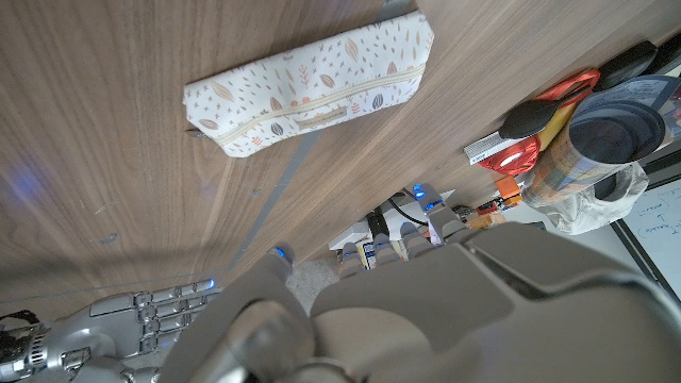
Determine whether the pen bag seen at (309, 90) is wider than 0.15 meters. Return JSON. -> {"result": false}
